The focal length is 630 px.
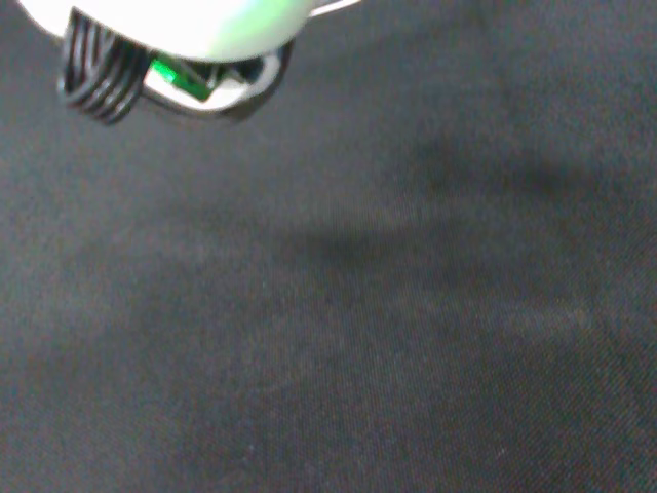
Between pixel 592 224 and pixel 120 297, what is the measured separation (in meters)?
0.125

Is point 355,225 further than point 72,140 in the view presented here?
No

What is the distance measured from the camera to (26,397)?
163 mm

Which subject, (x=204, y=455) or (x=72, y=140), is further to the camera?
(x=72, y=140)

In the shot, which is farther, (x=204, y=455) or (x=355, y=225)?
(x=355, y=225)

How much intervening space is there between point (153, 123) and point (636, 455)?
0.587 ft

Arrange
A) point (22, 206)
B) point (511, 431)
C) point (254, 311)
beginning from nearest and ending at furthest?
point (511, 431), point (254, 311), point (22, 206)

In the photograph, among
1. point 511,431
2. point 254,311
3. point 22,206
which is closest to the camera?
point 511,431

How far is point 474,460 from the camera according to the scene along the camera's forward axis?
0.123 meters

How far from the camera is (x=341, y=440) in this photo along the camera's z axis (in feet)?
0.436

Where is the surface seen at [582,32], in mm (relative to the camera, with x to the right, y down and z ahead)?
(76, -65, 191)

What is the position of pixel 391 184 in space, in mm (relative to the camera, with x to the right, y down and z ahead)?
(17, -18, 174)

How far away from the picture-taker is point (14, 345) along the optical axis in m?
0.175

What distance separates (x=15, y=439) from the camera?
0.156 metres

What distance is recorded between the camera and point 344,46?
0.220m

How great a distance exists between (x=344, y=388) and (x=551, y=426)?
0.044m

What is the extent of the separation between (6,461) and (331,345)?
83mm

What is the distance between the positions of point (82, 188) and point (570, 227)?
153mm

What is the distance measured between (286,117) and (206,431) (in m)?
0.105

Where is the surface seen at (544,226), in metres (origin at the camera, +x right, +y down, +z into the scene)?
(0.051, -0.005, 0.152)

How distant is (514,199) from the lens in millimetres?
160

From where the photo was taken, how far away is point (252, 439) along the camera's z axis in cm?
13.8

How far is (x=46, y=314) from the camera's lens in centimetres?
17.9
